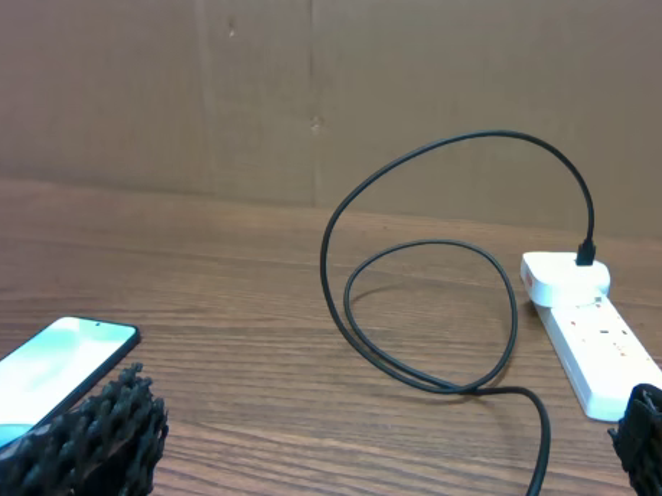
Is the target, the phone, left or right of where the fingers are?
Left
Quick check: fingertips to the phone, along the approach axis, how far?
Approx. 17.8 cm
